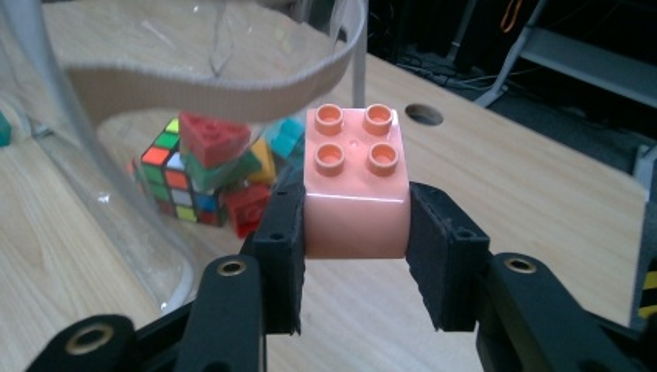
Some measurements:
**Question:** Farther one, the salmon-pink four-stud brick @ (x=357, y=177) or the colour-cube puzzle @ (x=171, y=177)?
**Answer:** That would be the colour-cube puzzle.

**Question:** Which one's nearer, point (x=231, y=248) or point (x=137, y=158)?
**Answer:** The nearer one is point (x=231, y=248).

**Question:** Ranking point (x=640, y=189) and point (x=423, y=259) by distance from the camera, which comes out farther?
**Answer:** Point (x=640, y=189), it's more distant.

**Question:** How far is point (x=543, y=25) from me, looking through this camera, in centimeters? Round it.
**Answer:** Somewhere near 158 centimetres.

**Question:** Is point (x=163, y=95) nearer than 9 centimetres to the camera or not? Reply YES or NO.
**Answer:** NO

**Question:** Camera distance of point (x=99, y=197), in centimeters? Round it.
**Answer:** Somewhere near 27 centimetres.

